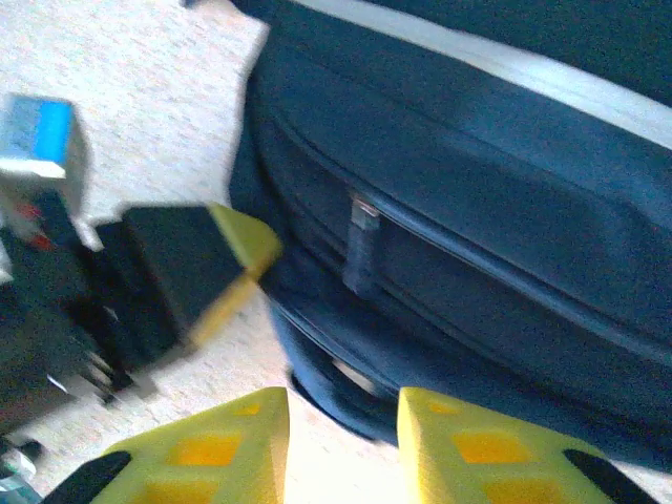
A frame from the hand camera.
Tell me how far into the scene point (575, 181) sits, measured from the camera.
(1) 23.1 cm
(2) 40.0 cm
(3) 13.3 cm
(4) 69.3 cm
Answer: (3)
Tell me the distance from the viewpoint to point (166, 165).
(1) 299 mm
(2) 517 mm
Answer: (1)
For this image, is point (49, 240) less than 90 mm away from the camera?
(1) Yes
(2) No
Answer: (2)
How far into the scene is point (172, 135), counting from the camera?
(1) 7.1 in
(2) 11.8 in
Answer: (2)
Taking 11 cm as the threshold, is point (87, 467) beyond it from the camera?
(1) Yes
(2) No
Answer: (2)
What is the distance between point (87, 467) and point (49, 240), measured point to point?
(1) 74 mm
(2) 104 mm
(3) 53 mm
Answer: (2)
